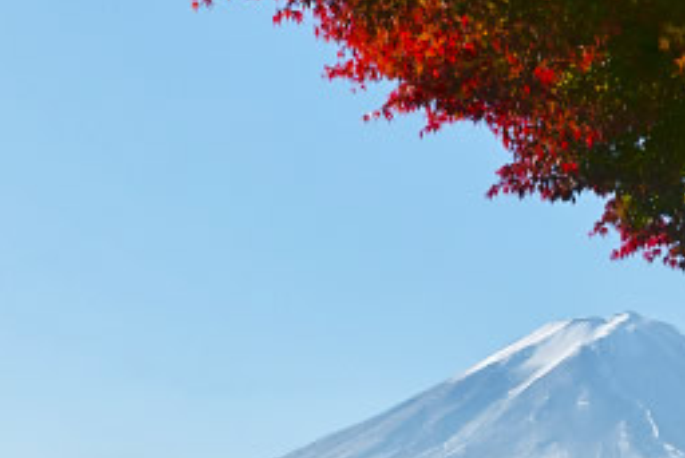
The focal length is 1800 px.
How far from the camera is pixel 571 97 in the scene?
20.3ft

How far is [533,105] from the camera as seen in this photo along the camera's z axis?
248 inches

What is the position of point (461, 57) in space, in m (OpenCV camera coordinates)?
(0.41, -0.58, 6.12)

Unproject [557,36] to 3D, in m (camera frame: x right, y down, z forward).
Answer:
(0.68, -0.61, 5.67)

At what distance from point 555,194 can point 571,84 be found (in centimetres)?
104

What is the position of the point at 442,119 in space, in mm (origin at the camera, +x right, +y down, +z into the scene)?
(366, -400, 6557)

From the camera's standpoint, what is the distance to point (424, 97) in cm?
648

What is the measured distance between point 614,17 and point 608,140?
45.0 inches

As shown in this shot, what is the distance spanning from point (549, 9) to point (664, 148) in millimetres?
1099

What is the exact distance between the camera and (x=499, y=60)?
19.9 ft

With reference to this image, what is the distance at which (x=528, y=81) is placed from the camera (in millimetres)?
6164

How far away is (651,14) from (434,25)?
0.79 m

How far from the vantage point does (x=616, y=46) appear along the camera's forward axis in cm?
585

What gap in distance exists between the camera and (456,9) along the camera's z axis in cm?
579

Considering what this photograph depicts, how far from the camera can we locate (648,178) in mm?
6831

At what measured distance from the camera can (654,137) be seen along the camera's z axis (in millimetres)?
6440
